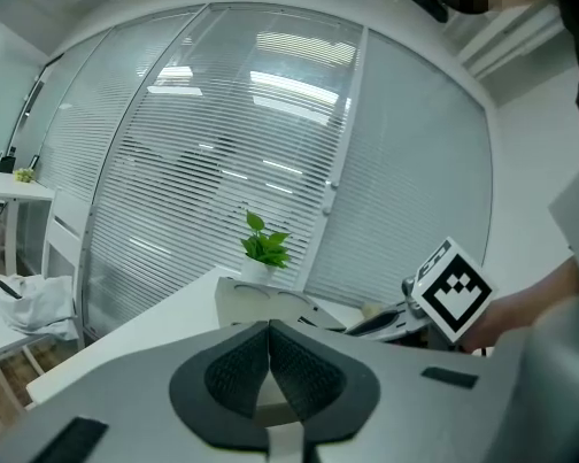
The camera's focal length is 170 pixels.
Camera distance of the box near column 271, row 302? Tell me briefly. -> The distance between the lens and the box near column 271, row 302 is 0.331 metres.
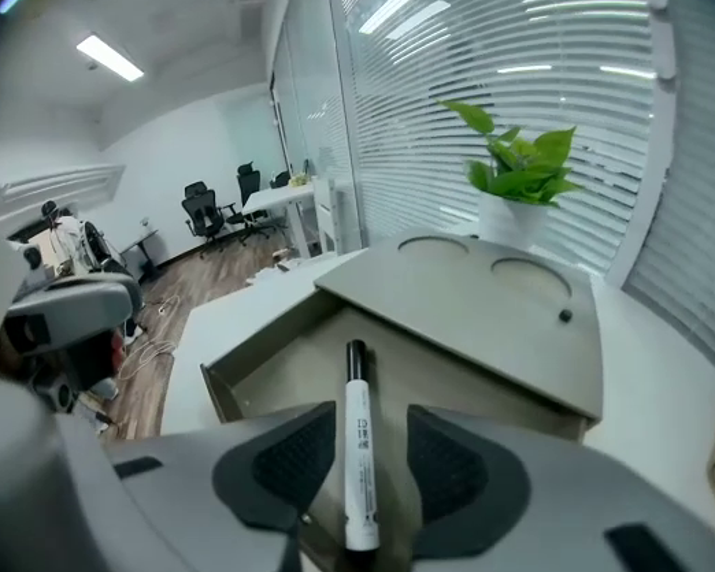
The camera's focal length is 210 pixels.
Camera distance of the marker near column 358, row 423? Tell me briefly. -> The distance between the lens and the marker near column 358, row 423 is 0.110 metres.
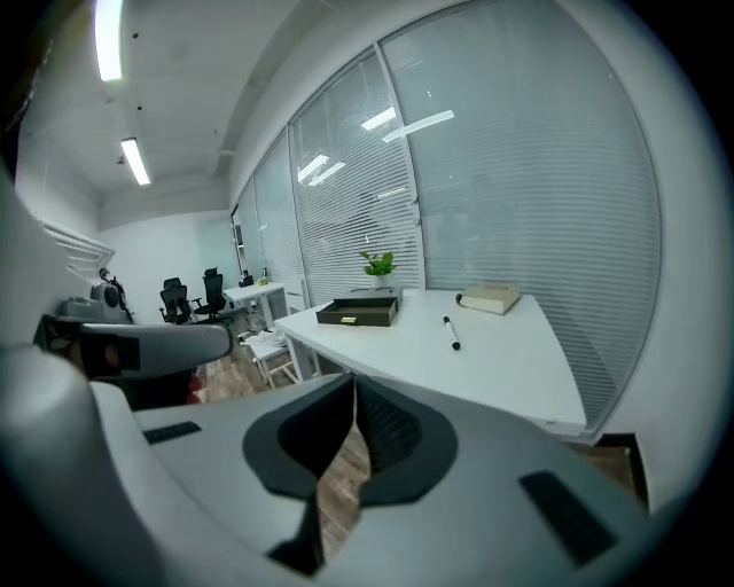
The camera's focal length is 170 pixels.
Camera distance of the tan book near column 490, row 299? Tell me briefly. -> The distance between the lens and the tan book near column 490, row 299 is 0.442 metres.
